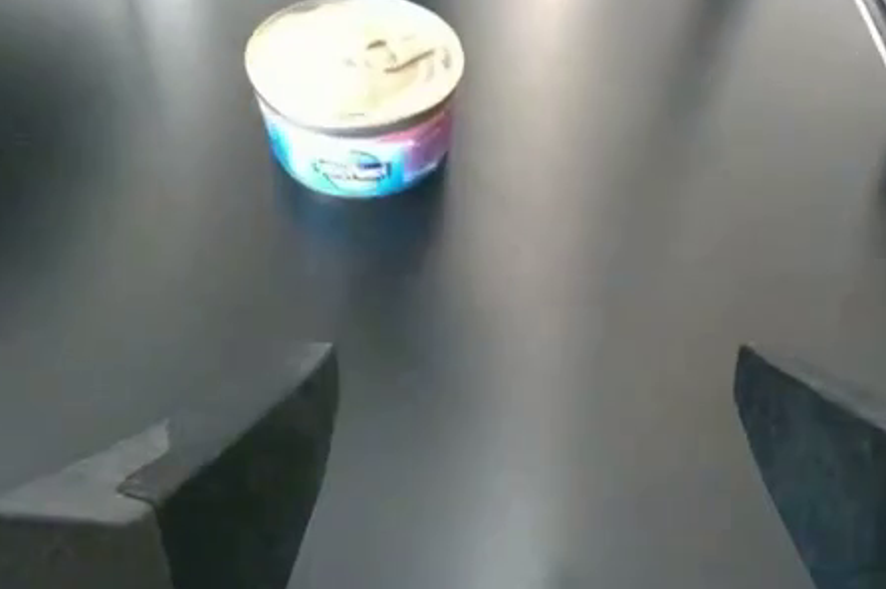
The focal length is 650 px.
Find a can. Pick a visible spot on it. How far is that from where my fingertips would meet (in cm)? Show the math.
Where the fingertips would meet: at (541, 369), depth ≈ 11.0 cm
Can: at (353, 54), depth ≈ 25.9 cm
Ahead = object depth − fingertip depth = 25.9 − 11.0 = 14.9 cm
Right of the fingertips ≈ -6.2 cm
Down from the fingertips ≈ -10.0 cm
Straight-line distance = √(ahead² + right² + down²) = √(14.9² + (-6.2)² + (-10.0)²) = 19.0 cm
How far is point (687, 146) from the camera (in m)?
0.31
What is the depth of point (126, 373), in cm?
21.4
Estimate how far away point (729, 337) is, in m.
0.24
